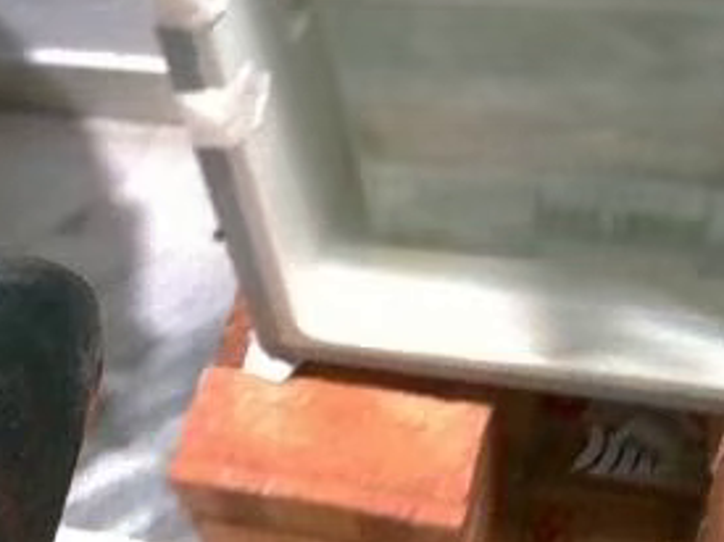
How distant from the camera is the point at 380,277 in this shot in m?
0.726

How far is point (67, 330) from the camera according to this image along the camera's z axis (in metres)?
0.091

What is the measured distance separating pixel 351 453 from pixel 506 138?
231 millimetres

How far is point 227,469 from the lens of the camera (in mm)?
708

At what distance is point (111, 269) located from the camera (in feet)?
3.460

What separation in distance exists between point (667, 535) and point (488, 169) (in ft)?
1.154

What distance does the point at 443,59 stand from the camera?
0.601 meters

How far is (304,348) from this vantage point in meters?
0.717

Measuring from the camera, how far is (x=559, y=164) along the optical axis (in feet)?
2.128

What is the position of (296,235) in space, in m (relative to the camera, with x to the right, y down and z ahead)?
(-0.041, -0.023, 0.664)

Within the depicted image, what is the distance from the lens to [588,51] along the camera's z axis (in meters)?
0.573

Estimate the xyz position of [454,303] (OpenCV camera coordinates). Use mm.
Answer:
(62, 21, 705)

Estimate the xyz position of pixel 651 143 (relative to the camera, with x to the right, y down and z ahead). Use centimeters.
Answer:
(17.0, -7.6, 61.7)

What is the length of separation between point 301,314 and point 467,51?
21.2cm

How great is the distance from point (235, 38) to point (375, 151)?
0.551 feet

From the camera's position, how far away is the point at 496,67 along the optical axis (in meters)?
0.596

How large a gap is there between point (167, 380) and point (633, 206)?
19.09 inches

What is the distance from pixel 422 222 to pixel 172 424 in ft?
1.149
